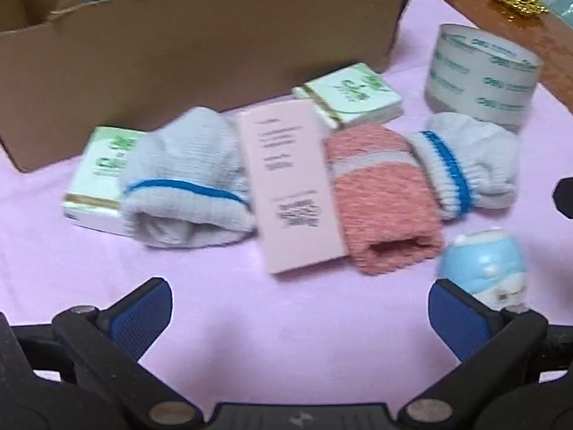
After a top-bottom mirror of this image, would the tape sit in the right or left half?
Right.
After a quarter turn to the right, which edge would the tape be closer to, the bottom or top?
Bottom.
